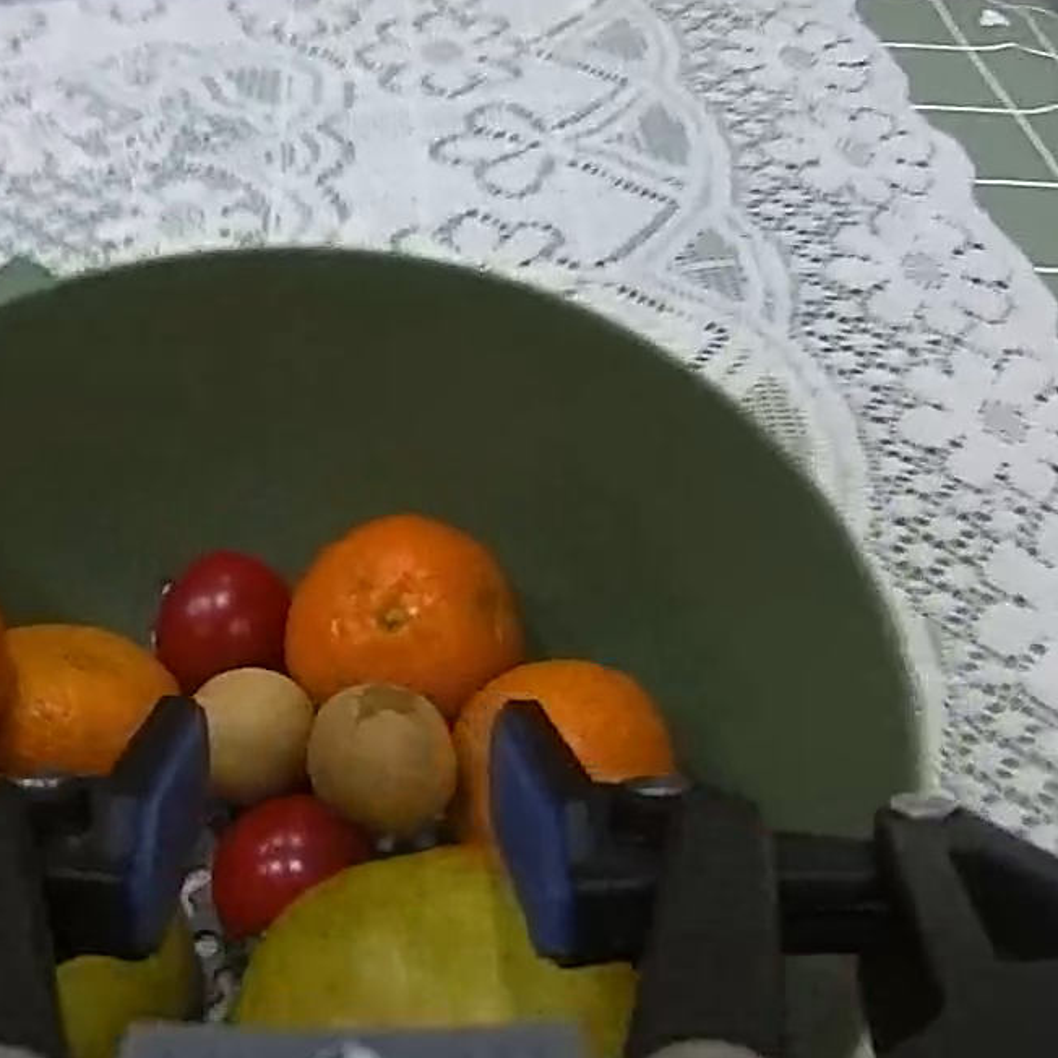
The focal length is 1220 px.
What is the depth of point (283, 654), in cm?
24.3
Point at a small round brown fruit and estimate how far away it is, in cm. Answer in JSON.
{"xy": [383, 763], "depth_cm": 20.0}
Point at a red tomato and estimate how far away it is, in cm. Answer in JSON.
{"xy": [284, 844], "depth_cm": 20.6}
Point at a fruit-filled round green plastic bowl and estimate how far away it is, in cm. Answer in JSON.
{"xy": [86, 434], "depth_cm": 24.0}
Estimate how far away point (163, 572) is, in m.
0.261
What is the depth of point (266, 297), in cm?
23.4
